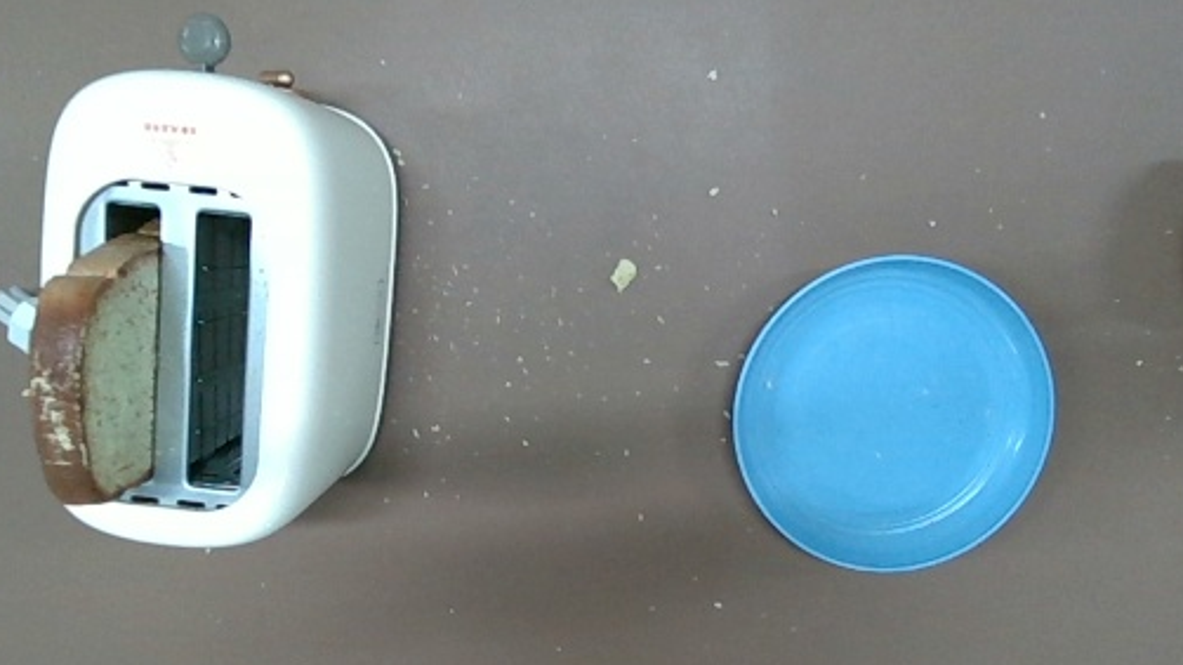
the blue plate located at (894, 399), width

Probably around 7.7in.

